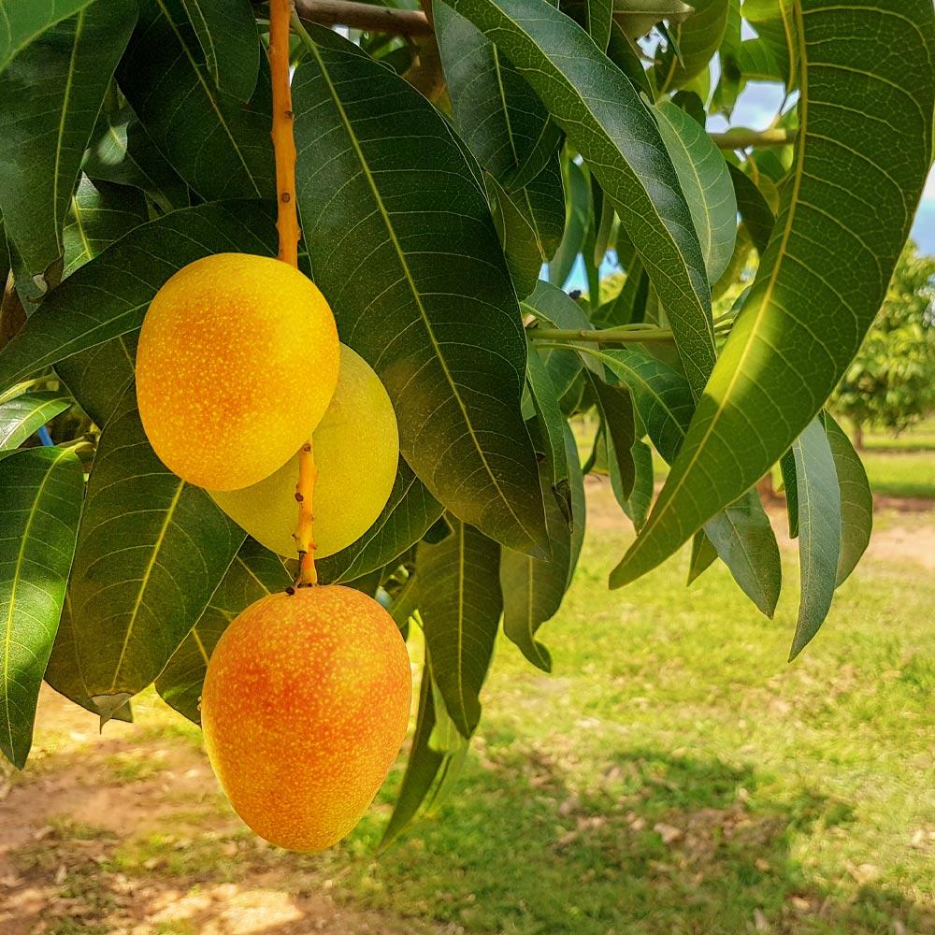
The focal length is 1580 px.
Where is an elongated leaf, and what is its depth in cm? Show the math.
Pixel: (417, 284)
Opposite edges: (323, 30), (522, 550)
Apparent size = √((522 - 323)² + (550 - 30)²) = 557 px
True size ≈ 25.4 cm
Depth = focal length × true size / apparent size = 1580 × 25.4 / 557 = 72.1 cm
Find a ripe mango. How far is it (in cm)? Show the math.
Pixel: (306, 712)
Opposite edges: (281, 846), (330, 584)
Apparent size = √((330 - 281)² + (846 - 584)²) = 267 px
True size ≈ 10.1 cm
Depth = focal length × true size / apparent size = 1580 × 10.1 / 267 = 59.8 cm
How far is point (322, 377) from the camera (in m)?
0.579
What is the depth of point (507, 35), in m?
0.638
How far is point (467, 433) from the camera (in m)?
0.722
